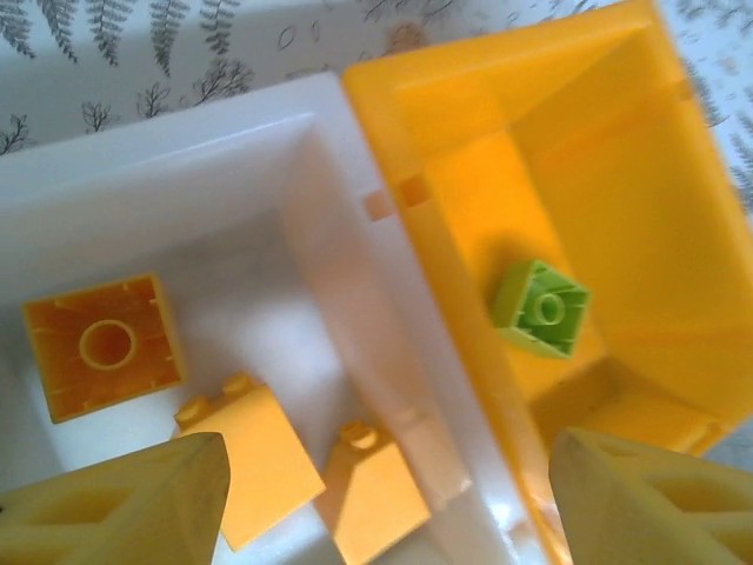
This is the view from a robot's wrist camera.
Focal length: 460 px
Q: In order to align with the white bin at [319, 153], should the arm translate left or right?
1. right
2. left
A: 2
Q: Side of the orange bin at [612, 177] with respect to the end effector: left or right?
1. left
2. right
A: 2
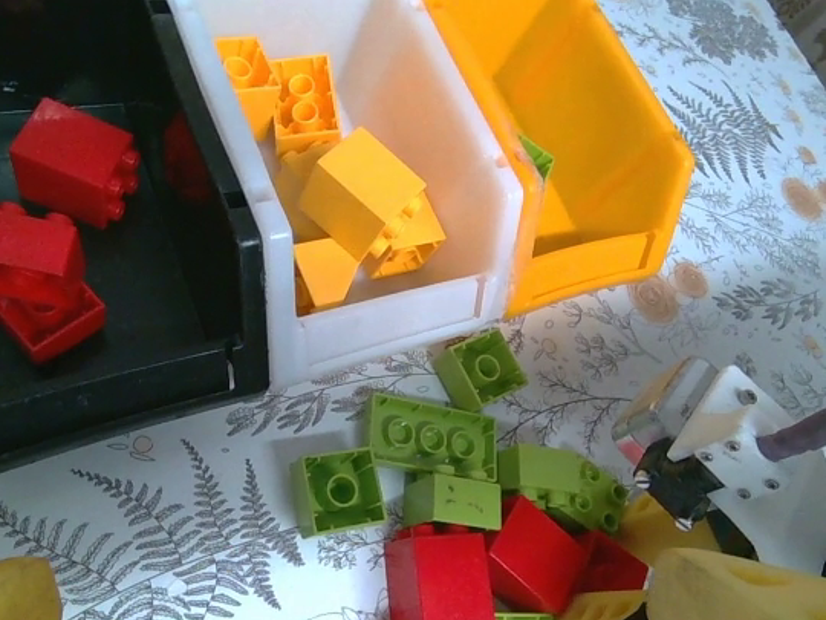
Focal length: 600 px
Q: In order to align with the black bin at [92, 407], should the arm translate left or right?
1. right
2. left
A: 2
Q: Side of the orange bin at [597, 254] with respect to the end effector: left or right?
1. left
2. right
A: 2
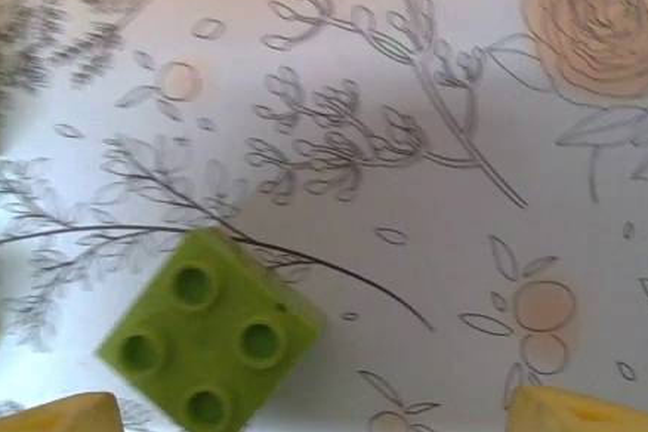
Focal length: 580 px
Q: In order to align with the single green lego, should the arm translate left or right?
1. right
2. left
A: 2
